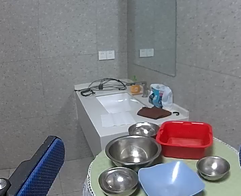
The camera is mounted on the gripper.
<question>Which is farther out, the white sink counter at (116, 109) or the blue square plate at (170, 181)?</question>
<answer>The white sink counter is deeper.</answer>
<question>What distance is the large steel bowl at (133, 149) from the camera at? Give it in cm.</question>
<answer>The camera is 90.5 centimetres from the large steel bowl at (133, 149).</answer>
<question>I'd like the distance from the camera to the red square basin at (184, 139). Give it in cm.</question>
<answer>The red square basin at (184, 139) sits about 101.4 centimetres away.</answer>
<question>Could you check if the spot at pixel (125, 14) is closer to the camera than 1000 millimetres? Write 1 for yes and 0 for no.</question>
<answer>0</answer>
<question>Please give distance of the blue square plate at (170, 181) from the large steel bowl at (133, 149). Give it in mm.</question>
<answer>About 268 millimetres, straight-line.</answer>
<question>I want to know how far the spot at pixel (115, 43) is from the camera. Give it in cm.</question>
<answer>212.8 centimetres, roughly.</answer>
